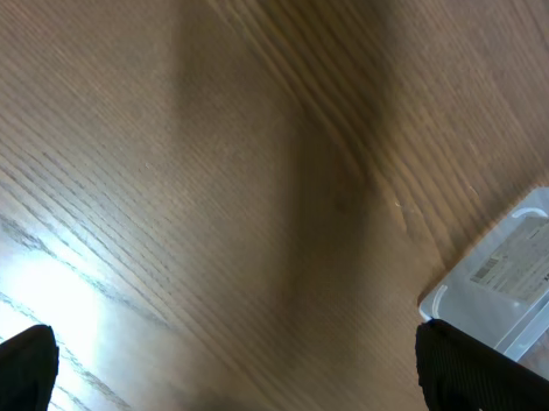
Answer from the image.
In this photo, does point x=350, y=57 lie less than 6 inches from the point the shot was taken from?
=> No.
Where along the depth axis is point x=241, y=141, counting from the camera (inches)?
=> I'd estimate 10.7 inches.
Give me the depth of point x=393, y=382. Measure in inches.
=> Close to 13.9 inches.
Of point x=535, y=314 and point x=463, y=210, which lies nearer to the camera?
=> The closer one is point x=535, y=314.
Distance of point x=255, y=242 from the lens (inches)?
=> 11.3 inches.
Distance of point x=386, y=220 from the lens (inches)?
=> I'd estimate 12.6 inches.
